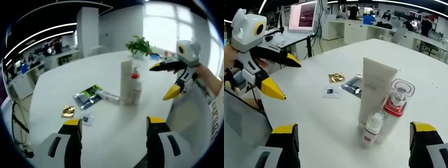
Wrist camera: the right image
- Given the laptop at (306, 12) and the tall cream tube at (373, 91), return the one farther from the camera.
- The laptop
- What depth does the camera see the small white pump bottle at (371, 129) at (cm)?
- 16.9 cm
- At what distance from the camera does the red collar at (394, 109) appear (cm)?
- 15.3 cm
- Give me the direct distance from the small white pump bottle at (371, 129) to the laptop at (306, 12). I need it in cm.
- 77.5 cm
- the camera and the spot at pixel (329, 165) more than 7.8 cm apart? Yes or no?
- Yes
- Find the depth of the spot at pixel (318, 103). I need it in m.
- 0.351 m
